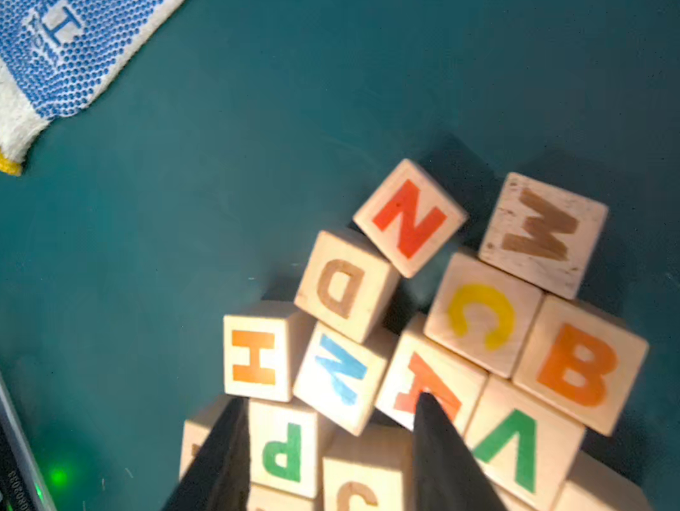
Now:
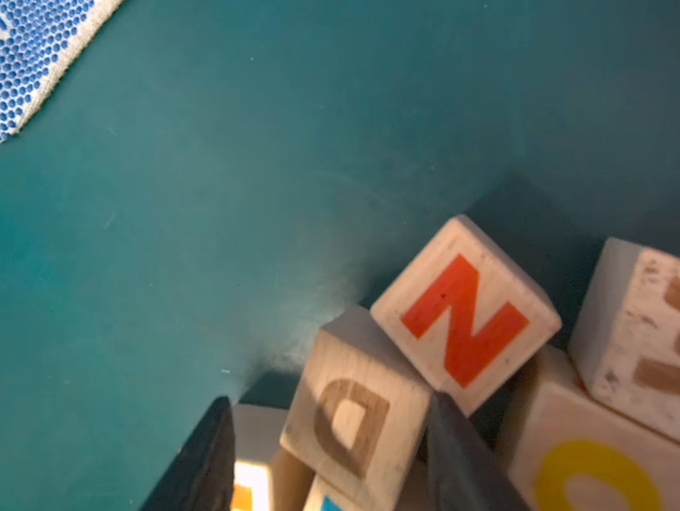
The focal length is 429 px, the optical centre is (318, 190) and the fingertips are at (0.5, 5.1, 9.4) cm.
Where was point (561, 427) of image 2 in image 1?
[463, 277]
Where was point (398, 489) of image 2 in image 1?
[368, 322]
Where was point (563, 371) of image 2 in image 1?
[466, 249]
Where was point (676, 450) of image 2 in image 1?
[522, 284]
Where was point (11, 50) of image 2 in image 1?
[84, 44]
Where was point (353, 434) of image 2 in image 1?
[342, 292]
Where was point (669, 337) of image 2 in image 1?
[521, 221]
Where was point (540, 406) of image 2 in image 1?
[451, 267]
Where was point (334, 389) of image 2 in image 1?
[330, 266]
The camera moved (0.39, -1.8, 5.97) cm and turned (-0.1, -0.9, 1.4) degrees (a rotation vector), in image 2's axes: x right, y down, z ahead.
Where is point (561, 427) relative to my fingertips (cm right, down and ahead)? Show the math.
Match in image 1: (463, 277)
Lens distortion: small
Without the rotation = (463, 277) rotated by (0.1, 0.9, -1.4) degrees = (473, 273)
Shift in y = 273 - 427 = -154 px
Pixels from centre = 273 - 190 = 83 px
Depth = (focal length * move down - pixels from centre * move ahead) / shift = (429 * (-1.8) - 83 * 5.97) / (-154) = (-772.2 - 495.51) / (-154) = -1267.71 / (-154) = 8.2 cm
Right of the camera ~ 4.7 cm
Down from the camera ~ 4.3 cm
Offset = (right, down, depth) - fingertips = (4.7, 4.3, 8.2) - (0.5, 5.1, 9.4) = (4.2, -0.8, -1.2) cm
Would closing now pinch that exact spot? maybe
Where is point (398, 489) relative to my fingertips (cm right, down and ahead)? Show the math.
Match in image 1: (368, 322)
Lens distortion: small
Without the rotation = (368, 322) rotated by (0.1, 0.9, -1.4) degrees = (378, 320)
Shift in y = 320 - 489 = -169 px
Pixels from centre = 320 - 190 = 130 px
Depth = (focal length * move down - pixels from centre * move ahead) / shift = (429 * (-1.8) - 130 * 5.97) / (-169) = (-772.2 - 776.1) / (-169) = -1548.3 / (-169) = 9.2 cm
Right of the camera ~ 1.7 cm
Down from the camera ~ 6.0 cm
Offset = (right, down, depth) - fingertips = (1.7, 6.0, 9.2) - (0.5, 5.1, 9.4) = (1.2, 0.9, -0.2) cm
Would closing now pinch that exact spot? yes
